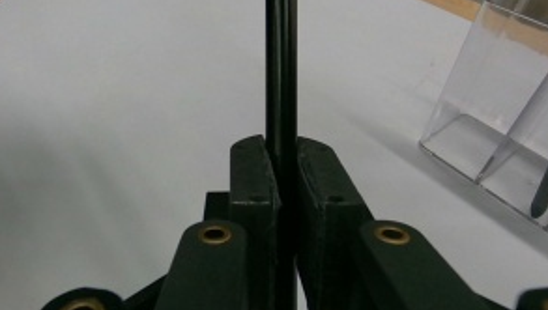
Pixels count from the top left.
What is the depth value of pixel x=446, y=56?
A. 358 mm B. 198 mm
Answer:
A.
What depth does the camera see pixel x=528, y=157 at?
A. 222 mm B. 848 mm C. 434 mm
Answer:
A.
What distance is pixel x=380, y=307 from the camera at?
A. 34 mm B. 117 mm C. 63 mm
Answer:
C.
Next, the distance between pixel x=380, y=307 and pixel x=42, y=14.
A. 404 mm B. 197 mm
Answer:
A.
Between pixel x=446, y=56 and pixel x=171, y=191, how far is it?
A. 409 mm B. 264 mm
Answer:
B.
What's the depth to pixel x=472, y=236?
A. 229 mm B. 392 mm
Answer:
A.
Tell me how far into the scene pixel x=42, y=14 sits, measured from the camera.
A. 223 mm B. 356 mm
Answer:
B.
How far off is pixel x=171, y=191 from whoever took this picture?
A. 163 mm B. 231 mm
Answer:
B.
